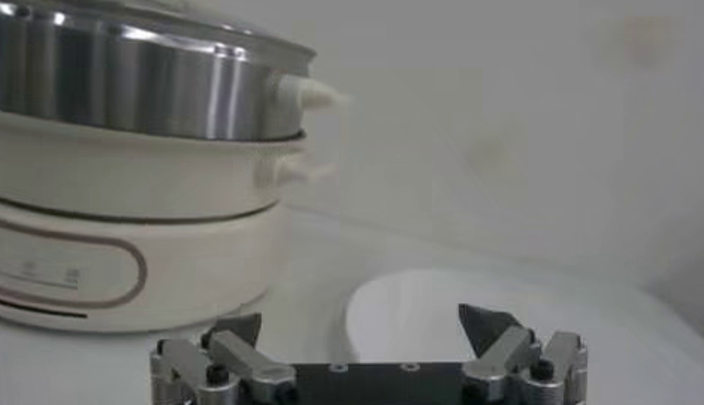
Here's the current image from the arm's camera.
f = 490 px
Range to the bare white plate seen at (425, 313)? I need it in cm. Approximately 46.8 centimeters
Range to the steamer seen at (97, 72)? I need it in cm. Approximately 28.3 centimeters
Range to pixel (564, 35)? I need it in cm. Approximately 65.7 centimeters
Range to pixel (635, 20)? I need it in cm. Approximately 64.3 centimeters
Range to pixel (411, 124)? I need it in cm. Approximately 70.3 centimeters
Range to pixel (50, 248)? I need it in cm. Approximately 30.7 centimeters
